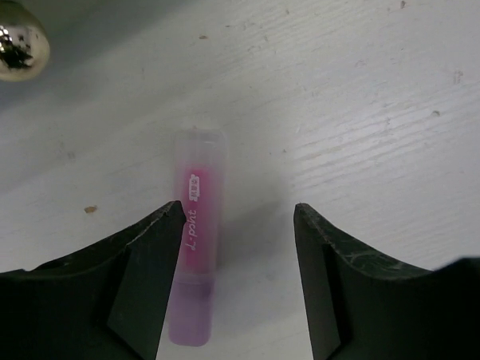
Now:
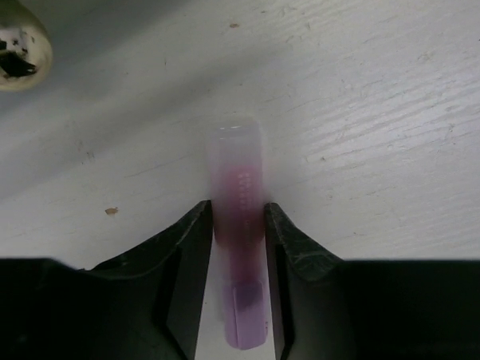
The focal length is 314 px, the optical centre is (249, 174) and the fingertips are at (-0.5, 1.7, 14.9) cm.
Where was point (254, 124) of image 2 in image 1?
[221, 123]
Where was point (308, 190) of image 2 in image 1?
[272, 180]
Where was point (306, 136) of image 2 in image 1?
[268, 131]
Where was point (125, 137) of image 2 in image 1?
[105, 138]
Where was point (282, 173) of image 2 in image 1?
[248, 166]
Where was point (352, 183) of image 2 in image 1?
[310, 172]
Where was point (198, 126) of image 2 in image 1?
[171, 126]
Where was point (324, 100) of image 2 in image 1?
[282, 99]
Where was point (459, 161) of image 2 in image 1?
[398, 149]
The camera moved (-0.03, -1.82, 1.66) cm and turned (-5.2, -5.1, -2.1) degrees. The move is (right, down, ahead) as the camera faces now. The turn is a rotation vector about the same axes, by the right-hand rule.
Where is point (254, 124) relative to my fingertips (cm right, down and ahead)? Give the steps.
In image 1: (221, 123)
Lens distortion: small
With the camera's turn undone = (221, 123) rotated by (5.2, 5.1, 2.1) degrees = (251, 93)
Parallax in y = 93 - 124 = -31 px
Pixels from centre = 93 - 174 = -81 px
Depth = (focal length * move down - pixels from centre * move ahead) / parallax = (314 * (-1.82) - (-81) * 1.66) / (-31) = (-571.48 - (-134.46)) / (-31) = -437.02 / (-31) = 14.1 cm
Right of the camera = (x - centre x) * depth / focal length = (254 - 249) * 14.1 / 314 = 0.2 cm
Down from the camera = (y - centre y) * depth / focal length = (124 - 174) * 14.1 / 314 = -2.2 cm
Offset = (right, down, depth) - fingertips = (0.2, -2.2, 14.1) - (-0.5, 1.7, 14.9) = (0.7, -3.9, -0.8) cm
Would closing now pinch that exact spot? no
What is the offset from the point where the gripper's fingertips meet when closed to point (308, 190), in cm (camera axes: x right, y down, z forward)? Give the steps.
In image 1: (272, 180)
Lens distortion: small
With the camera's turn undone = (272, 180) rotated by (5.2, 5.1, 2.1) degrees = (301, 153)
Parallax in y = 153 - 190 = -37 px
Pixels from centre = 153 - 174 = -21 px
Depth = (focal length * move down - pixels from centre * move ahead) / parallax = (314 * (-1.82) - (-21) * 1.66) / (-37) = (-571.48 - (-34.86)) / (-37) = -536.62 / (-37) = 14.5 cm
Right of the camera = (x - centre x) * depth / focal length = (308 - 249) * 14.5 / 314 = 2.7 cm
Down from the camera = (y - centre y) * depth / focal length = (190 - 174) * 14.5 / 314 = 0.7 cm
Offset = (right, down, depth) - fingertips = (2.7, 0.7, 14.5) - (-0.5, 1.7, 14.9) = (3.2, -1.0, -0.4) cm
Would closing now pinch that exact spot? maybe
